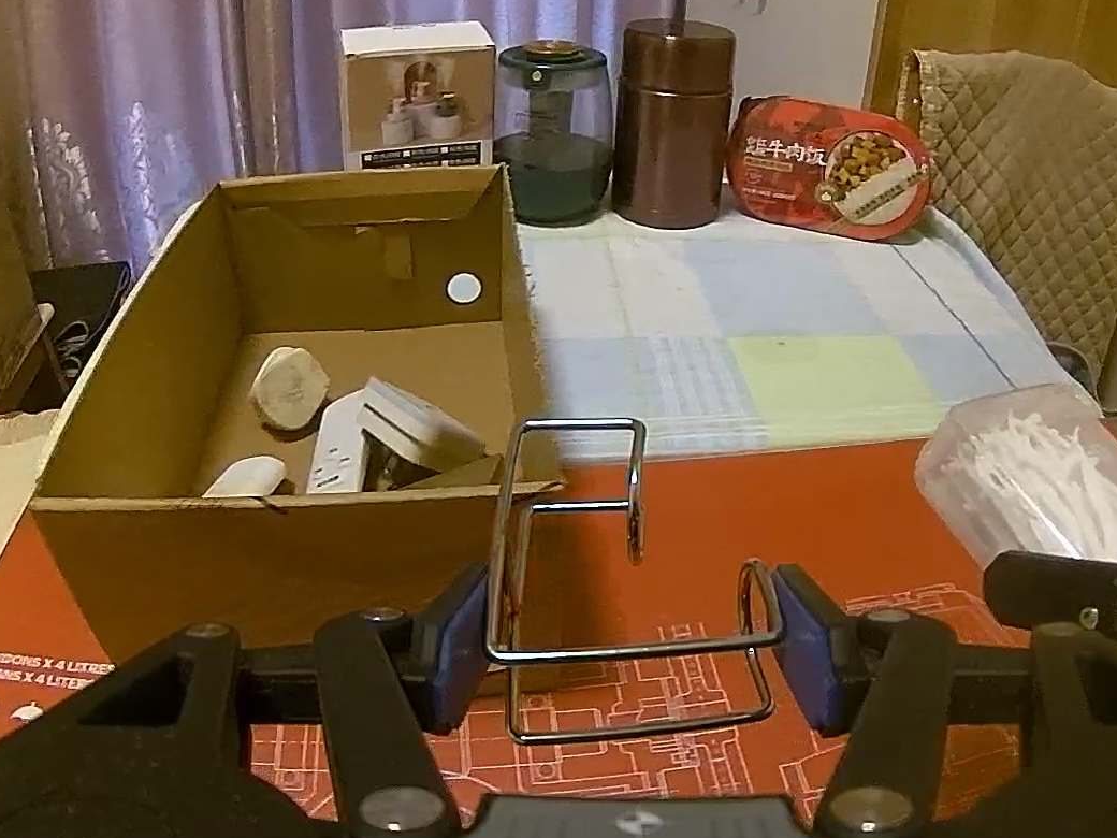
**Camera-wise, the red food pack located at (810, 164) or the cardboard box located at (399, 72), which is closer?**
The cardboard box

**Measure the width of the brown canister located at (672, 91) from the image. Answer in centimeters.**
11.0 cm

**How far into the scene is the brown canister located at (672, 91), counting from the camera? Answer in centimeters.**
72.1 cm

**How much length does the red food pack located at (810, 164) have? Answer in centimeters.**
21.1 cm

